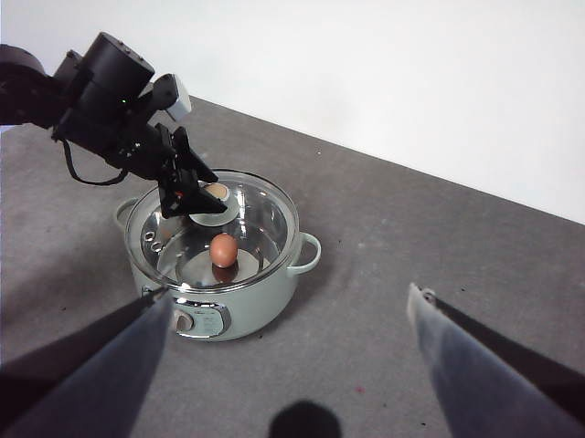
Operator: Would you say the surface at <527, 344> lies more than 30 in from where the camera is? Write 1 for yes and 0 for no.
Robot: 0
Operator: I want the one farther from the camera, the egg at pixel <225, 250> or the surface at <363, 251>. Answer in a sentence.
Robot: For the egg at pixel <225, 250> versus the surface at <363, 251>, the deeper object is the surface at <363, 251>.
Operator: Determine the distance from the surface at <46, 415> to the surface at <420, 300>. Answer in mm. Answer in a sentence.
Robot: The real-world distance between the surface at <46, 415> and the surface at <420, 300> is approximately 97 mm.
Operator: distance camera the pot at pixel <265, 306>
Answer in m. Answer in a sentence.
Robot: The distance between the lens and the pot at pixel <265, 306> is 0.558 m.
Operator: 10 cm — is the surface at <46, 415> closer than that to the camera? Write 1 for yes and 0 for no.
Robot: 1
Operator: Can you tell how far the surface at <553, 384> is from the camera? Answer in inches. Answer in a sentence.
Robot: From the lens, the surface at <553, 384> is about 3.1 in away.
